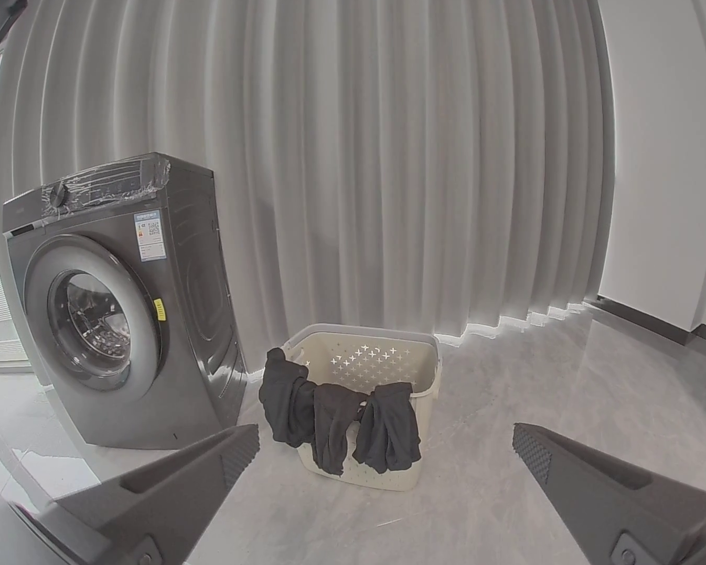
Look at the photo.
the spot at pixel (428, 184) depth value = 1.057 metres
3D dist the spot at pixel (297, 278) to the spot at pixel (524, 477) = 1.028 metres
dist the spot at pixel (428, 184) to the spot at pixel (250, 383) = 1.104 metres
range offset the spot at pixel (289, 247) behind the spot at pixel (524, 477) = 0.506 metres
depth of the spot at pixel (554, 190) = 1.184 metres
sensor-to-spot at pixel (297, 278) distance = 1.101 metres
